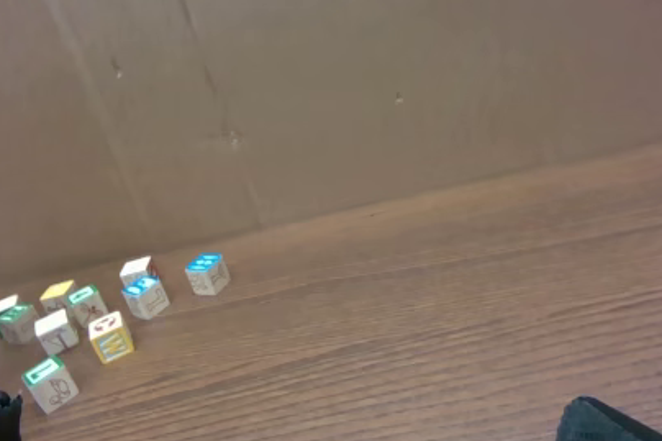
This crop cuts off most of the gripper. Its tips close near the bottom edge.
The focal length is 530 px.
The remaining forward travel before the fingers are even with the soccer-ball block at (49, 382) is 10.6 inches.
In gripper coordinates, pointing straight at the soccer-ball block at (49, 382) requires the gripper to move down.
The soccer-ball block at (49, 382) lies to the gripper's left.
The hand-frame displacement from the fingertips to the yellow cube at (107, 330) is 7.0 inches left, 8.2 inches down and 12.6 inches forward.
